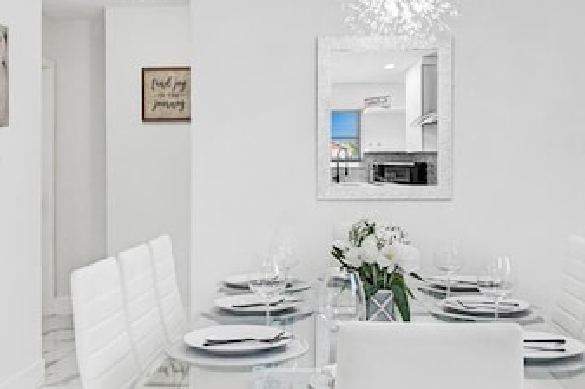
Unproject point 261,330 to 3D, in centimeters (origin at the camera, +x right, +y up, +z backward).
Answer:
(-9, -41, -243)

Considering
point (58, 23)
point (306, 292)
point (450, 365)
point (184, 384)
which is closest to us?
point (450, 365)

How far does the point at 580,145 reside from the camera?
4042 millimetres

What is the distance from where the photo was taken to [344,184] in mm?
4126

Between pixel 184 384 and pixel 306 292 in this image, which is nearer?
pixel 184 384

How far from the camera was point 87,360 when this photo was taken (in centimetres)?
208

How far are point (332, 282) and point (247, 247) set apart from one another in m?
1.04

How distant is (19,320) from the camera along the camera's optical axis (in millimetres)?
4333

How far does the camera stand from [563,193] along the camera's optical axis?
4.07 meters

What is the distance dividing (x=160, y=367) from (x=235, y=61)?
90.7 inches

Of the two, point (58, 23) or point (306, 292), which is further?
point (58, 23)

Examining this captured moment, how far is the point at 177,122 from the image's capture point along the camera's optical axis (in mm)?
6360

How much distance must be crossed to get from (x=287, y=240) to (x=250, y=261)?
93 cm

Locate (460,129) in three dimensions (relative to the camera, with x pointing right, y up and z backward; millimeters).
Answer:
(869, 336, -4091)

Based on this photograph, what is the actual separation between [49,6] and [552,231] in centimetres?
409

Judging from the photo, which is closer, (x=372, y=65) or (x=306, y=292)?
(x=306, y=292)

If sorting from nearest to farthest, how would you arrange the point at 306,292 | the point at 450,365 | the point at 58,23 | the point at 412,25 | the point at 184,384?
the point at 450,365
the point at 184,384
the point at 306,292
the point at 412,25
the point at 58,23

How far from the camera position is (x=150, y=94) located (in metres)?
6.36

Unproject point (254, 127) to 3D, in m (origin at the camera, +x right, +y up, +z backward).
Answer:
(-0.20, 0.35, -4.15)

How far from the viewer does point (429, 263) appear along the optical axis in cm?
414

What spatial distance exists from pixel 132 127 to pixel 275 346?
4.43 meters

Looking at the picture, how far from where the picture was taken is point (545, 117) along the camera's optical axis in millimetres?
4055

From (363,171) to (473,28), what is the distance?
3.04ft
